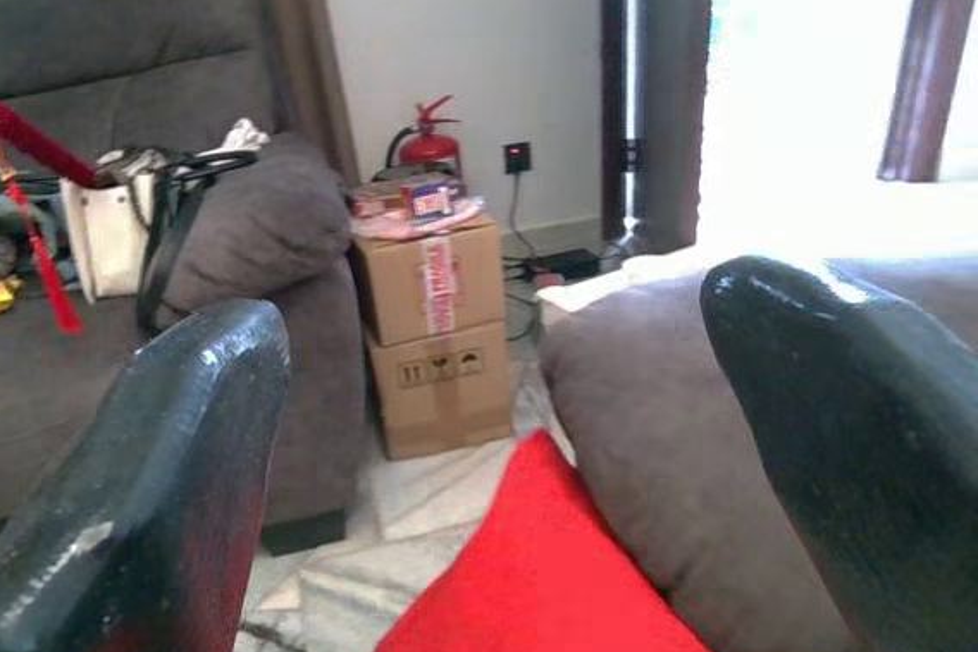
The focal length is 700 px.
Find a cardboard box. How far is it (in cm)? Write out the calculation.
Position in the image: (445, 387)
Edges: (379, 395), (510, 379)
Size in pixels = sqrt((510 - 379)**2 + (395 - 379)**2) = 132 px
Real size ~ 23.0 cm
Distance from the camera = focal length * real size / size in pixels = 700 * 23.0 / 132 = 122.0 cm
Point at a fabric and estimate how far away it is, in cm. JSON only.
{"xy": [646, 408], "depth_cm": 41.7}
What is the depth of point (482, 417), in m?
1.232
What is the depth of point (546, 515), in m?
0.463
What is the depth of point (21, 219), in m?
1.005
